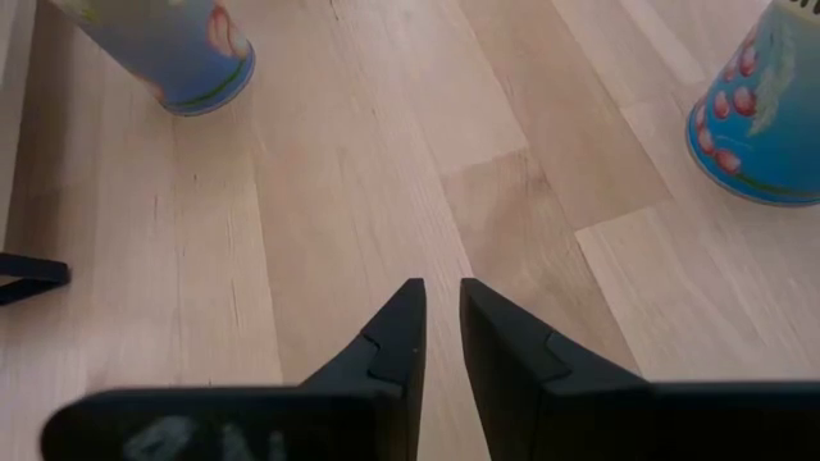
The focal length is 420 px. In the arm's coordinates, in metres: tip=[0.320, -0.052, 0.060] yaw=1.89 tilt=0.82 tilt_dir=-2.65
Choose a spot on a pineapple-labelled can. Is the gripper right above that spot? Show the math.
Pineapple-labelled can: at (752, 128)
Spot straight below the gripper: (466, 347)
Offset right in the image ≈ 0.113 m
Offset up in the image ≈ 0.071 m
Image right, in the arm's axes = (cos(yaw), sin(yaw)) = (cos(1.89), sin(1.89)) = (-0.314, 0.949)
Image up, in the arm's axes = (-sin(yaw), cos(yaw)) = (-0.949, -0.314)
Move = offset right × image right + offset up × image up = 0.113 × (-0.314, 0.949) + 0.071 × (-0.949, -0.314) = (-0.103, 0.085) m
Target = tip + move = (0.320, -0.052) + (-0.103, 0.085) = (0.217, 0.033) m
Distance to move = √((-0.103)² + 0.085²) = 0.134 m
Lined up (within 0.02 m)? 0.134 ≥ 0.02, so no
